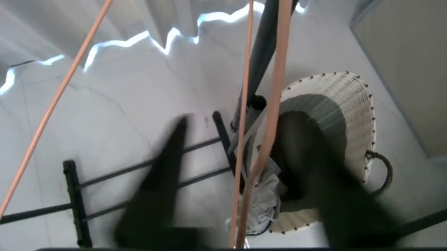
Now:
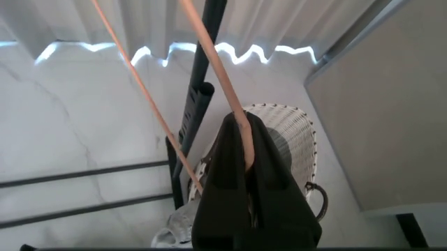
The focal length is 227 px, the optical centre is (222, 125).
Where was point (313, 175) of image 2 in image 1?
[373, 143]
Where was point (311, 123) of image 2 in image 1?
[365, 86]
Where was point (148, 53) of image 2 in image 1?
[178, 33]
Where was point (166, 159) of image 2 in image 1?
[217, 136]
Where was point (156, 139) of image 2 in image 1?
[204, 119]
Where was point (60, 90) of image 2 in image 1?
[111, 91]
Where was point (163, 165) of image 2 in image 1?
[216, 142]
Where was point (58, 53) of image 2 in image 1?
[99, 56]
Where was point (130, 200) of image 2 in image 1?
[195, 178]
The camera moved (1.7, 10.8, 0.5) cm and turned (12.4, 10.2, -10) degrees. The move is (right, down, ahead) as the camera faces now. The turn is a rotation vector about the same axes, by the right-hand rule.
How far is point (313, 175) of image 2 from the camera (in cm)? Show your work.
In image 1: (373, 143)
Lens distortion: small
Without the rotation = (373, 143) rotated by (-12.4, -10.2, 10) degrees = (317, 212)
Disparity in y = 212 − 175 = 37 px
Pixels from centre = 212 − 125 = 87 px
Depth = (focal length × move down − pixels from centre × move ahead) / disparity = (227 × 10.8 − 87 × 0.5) / 37 = (2451.6 − 43.5) / 37 = 2408.1 / 37 = 65.1 cm
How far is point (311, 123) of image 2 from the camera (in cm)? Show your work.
In image 1: (365, 86)
Lens distortion: small
Without the rotation = (365, 86) rotated by (-12.4, -10.2, 10) degrees = (314, 156)
Disparity in y = 156 − 123 = 33 px
Pixels from centre = 156 − 125 = 31 px
Depth = (focal length × move down − pixels from centre × move ahead) / disparity = (227 × 10.8 − 31 × 0.5) / 33 = (2451.6 − 15.5) / 33 = 2436.1 / 33 = 73.8 cm
